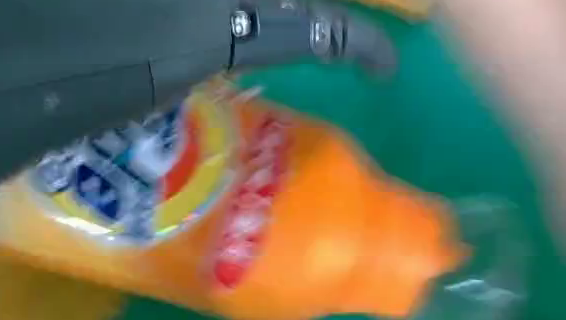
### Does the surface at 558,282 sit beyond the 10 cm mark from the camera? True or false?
true

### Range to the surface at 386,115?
25.7 cm

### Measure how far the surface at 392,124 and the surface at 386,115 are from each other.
0.7 cm

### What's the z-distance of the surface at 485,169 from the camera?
24.7 cm

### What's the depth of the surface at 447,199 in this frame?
23.1 cm

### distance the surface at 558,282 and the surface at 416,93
13.1 cm

